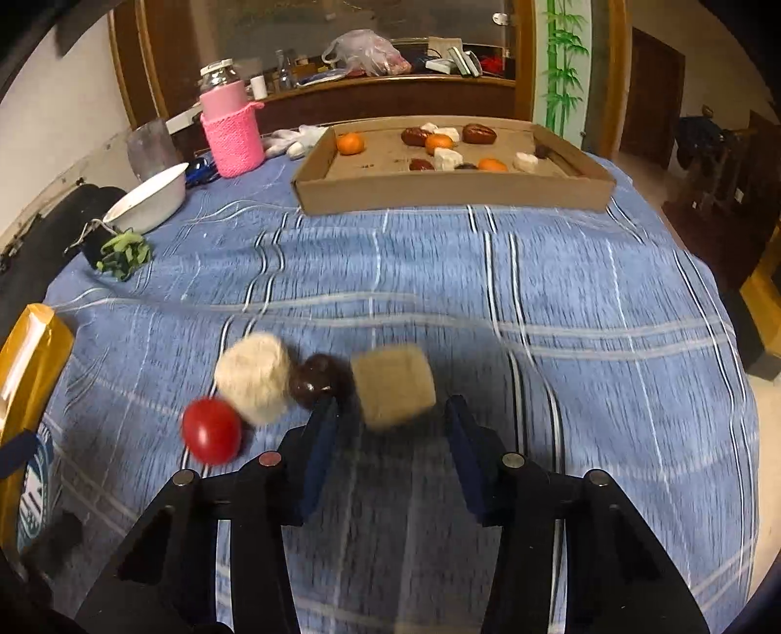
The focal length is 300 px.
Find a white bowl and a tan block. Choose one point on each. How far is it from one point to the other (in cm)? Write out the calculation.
White bowl: pixel (149, 198), depth ~ 26.0 cm
Tan block: pixel (393, 390), depth ~ 11.1 cm
Difference across the image ~ 35.0 cm
Depth difference = 26.0 - 11.1 = 14.9 cm
Total distance = sqrt(difference across the image**2 + depth difference**2) = sqrt(35.0**2 + 14.9**2) = 38.0 cm
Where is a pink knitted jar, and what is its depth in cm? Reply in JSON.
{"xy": [232, 132], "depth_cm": 31.1}
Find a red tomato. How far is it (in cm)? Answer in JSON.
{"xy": [211, 430], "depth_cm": 10.5}
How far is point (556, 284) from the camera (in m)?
0.160
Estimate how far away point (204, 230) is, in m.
0.260
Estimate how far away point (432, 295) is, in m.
0.165
